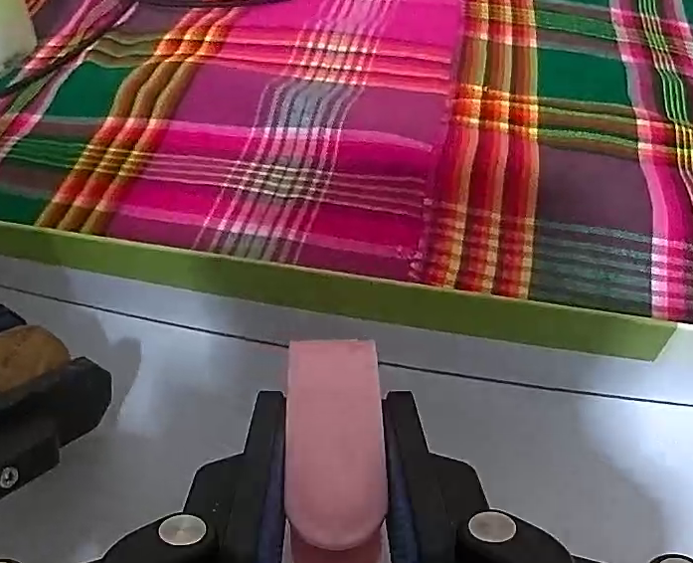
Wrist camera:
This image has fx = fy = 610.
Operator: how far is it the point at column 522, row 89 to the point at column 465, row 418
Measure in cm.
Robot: 13.1
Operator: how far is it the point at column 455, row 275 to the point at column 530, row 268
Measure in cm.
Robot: 2.2
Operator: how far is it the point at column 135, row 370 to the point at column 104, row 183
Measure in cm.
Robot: 7.7
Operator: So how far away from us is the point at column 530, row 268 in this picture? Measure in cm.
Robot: 16.7
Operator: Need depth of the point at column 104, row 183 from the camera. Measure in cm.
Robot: 19.9
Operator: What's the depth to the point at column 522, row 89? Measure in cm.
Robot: 21.2
